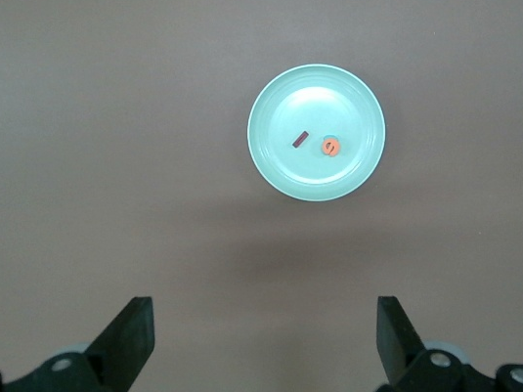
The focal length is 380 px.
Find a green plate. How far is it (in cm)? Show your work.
Location: (288, 167)
Edge pixels: (247, 132), (385, 132)
Size in the image = 385 - 247 = 138 px
Real size ≈ 19.8 cm
Depth = focal length × real size / size in the image = 380 × 19.8 / 138 = 54.5 cm
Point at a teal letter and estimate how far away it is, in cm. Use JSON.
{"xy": [328, 136], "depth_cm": 56.0}
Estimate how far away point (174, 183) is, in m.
0.582
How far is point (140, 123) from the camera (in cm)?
57.2
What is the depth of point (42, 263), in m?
0.604
